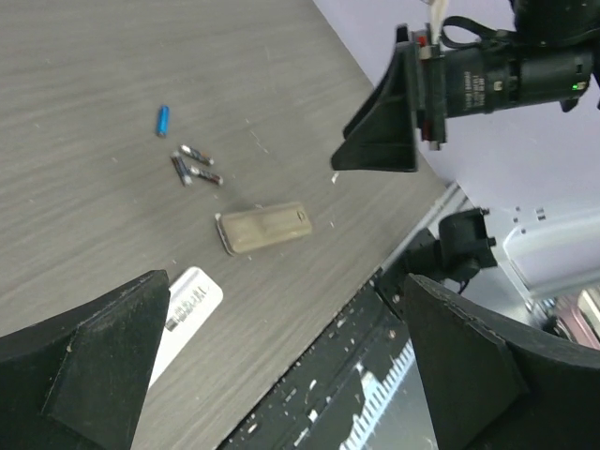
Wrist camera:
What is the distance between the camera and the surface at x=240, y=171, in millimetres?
Close to 540mm.

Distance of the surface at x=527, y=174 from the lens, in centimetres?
Its depth is about 79.1cm.

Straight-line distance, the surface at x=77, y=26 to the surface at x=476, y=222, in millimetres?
Approximately 565mm.

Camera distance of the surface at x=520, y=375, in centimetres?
Estimated at 7.3cm.

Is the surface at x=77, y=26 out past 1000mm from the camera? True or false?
False.

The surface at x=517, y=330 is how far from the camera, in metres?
0.087m or so.

